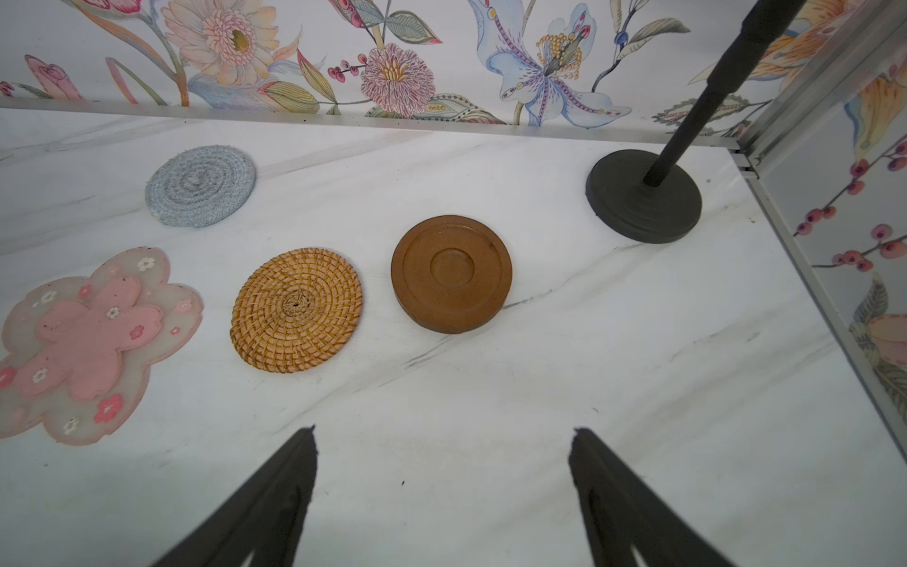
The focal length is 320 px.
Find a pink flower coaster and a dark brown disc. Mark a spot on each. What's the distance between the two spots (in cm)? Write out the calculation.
Pink flower coaster: at (89, 331), depth ≈ 25.8 cm
Dark brown disc: at (451, 270), depth ≈ 29.1 cm
Difference in the image plane ≈ 29.9 cm
Depth difference = 29.1 − 25.8 = 3.3 cm
Distance = √(difference in the image plane² + depth difference²) = √(29.9² + 3.3²) = 30.1 cm
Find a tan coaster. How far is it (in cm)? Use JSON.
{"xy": [297, 308], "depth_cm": 27.0}
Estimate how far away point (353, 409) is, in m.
0.24
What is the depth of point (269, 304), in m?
0.27
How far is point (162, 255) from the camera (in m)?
0.30
